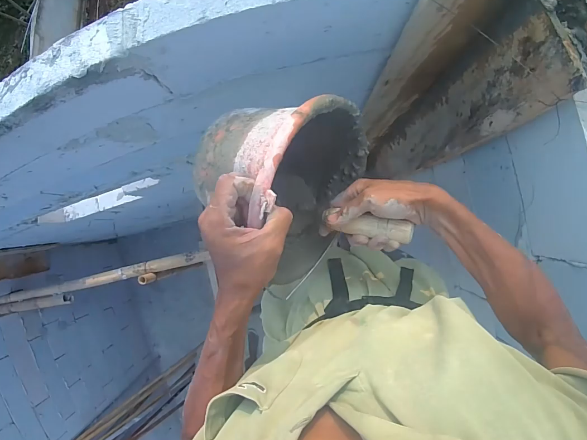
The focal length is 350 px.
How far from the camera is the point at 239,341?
375 millimetres

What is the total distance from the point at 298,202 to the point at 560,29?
0.443m

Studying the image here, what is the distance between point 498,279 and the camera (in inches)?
13.86

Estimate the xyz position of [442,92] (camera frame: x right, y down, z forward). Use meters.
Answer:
(0.320, -0.278, 0.663)

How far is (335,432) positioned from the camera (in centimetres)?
20.8

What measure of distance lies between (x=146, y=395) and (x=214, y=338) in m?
2.834

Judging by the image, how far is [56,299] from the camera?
1.625 m

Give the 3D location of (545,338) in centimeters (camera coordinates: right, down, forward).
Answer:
(28.0, 13.8, 29.4)

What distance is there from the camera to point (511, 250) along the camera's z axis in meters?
0.348

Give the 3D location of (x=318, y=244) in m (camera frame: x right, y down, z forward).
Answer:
(0.037, 0.037, 0.511)

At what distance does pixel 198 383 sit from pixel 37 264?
246.9 centimetres

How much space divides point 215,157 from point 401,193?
0.225 meters

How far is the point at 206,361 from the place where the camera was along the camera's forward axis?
1.193 feet

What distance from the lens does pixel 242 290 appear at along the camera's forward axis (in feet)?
1.129

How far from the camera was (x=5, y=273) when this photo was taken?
166.2 cm

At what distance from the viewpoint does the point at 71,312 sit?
2.268 metres
